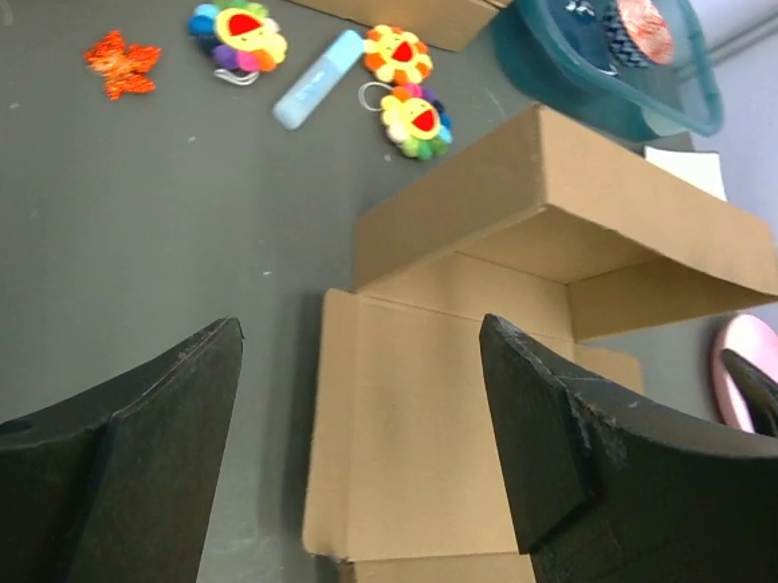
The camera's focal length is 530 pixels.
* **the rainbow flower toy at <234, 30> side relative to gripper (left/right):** Left
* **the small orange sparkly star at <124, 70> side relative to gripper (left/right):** Left
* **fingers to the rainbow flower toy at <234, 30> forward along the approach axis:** 30cm
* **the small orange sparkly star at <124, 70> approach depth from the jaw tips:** 23cm
